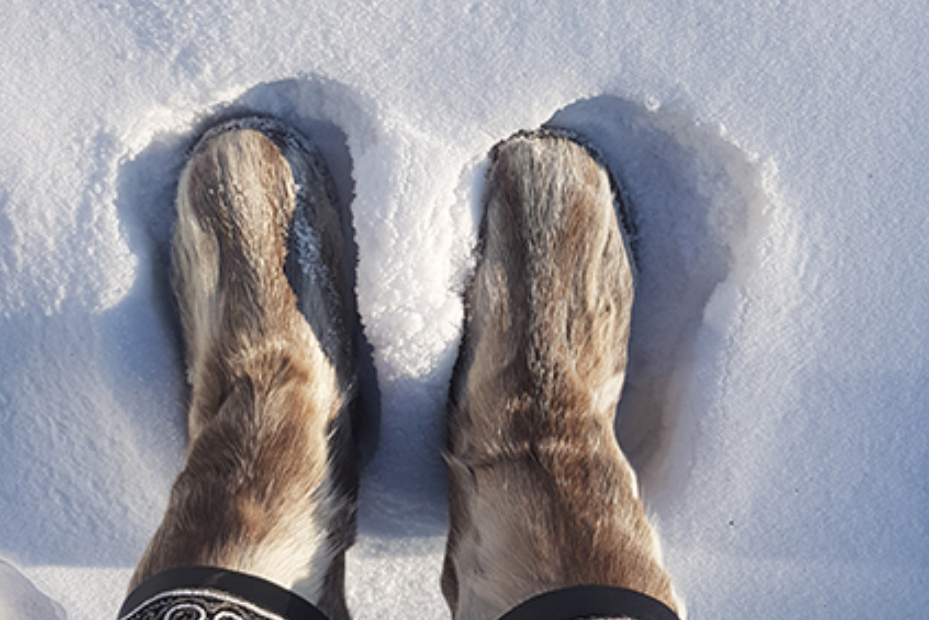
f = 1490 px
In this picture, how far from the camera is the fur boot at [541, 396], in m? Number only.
0.864
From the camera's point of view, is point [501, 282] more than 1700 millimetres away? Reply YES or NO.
NO
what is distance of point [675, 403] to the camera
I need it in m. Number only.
0.955
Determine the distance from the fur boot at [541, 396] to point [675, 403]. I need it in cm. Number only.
13.1
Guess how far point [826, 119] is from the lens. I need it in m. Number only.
0.895
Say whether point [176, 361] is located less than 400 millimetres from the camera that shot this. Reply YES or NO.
NO
